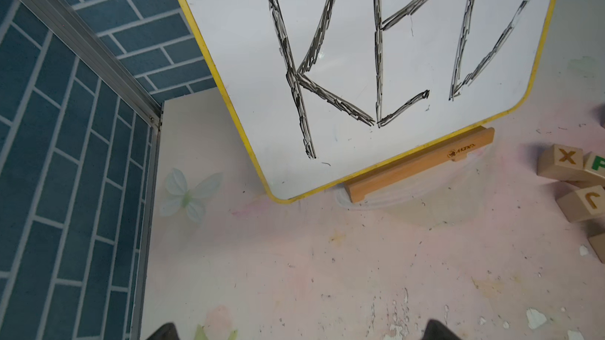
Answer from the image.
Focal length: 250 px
<question>How far forward is the light-wood letter block at (587, 178), measured from the fingertips along where the gripper points?</question>
<answer>Around 21.0 cm.</answer>
<question>How far does the arm still need to advance before the fingertips are even with the wood block at (560, 162)?</question>
<answer>Around 22.3 cm.</answer>
<question>For alignment with the light-wood letter block at (587, 178), what lateral step should the arm take?</question>
<answer>Right: 34.9 cm.</answer>
<question>How far does the wood block at (560, 162) sit to either side of the jaws?</question>
<answer>Right: 32.3 cm.</answer>
